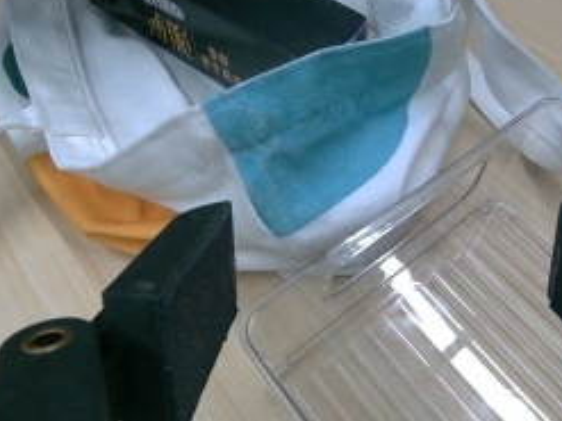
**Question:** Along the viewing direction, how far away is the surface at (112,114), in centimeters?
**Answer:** Maybe 27.5 centimeters.

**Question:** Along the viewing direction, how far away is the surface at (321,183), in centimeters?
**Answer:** Maybe 19.6 centimeters.

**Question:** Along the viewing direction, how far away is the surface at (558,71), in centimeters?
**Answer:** Maybe 30.2 centimeters.

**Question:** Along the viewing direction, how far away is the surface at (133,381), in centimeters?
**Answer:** Maybe 7.1 centimeters.

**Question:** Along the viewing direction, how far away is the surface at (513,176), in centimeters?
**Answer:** Maybe 26.1 centimeters.

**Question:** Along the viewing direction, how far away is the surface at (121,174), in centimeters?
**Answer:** Maybe 20.8 centimeters.

